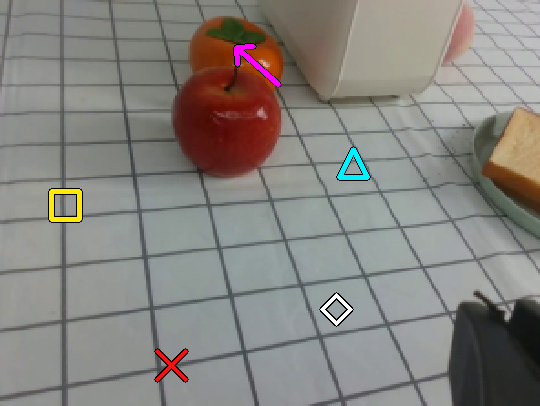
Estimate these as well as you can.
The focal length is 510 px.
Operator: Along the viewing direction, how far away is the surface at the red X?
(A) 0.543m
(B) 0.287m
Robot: B
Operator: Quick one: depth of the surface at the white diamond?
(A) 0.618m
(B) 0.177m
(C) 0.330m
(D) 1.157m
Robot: C
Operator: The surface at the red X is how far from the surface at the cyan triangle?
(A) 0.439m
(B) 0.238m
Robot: B
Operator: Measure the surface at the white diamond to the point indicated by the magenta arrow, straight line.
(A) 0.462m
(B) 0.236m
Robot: B
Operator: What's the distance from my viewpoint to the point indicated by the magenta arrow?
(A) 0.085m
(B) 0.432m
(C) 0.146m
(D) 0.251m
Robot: B
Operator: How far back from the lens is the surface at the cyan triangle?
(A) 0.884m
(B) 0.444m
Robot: B
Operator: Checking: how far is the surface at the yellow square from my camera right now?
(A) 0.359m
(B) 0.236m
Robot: A
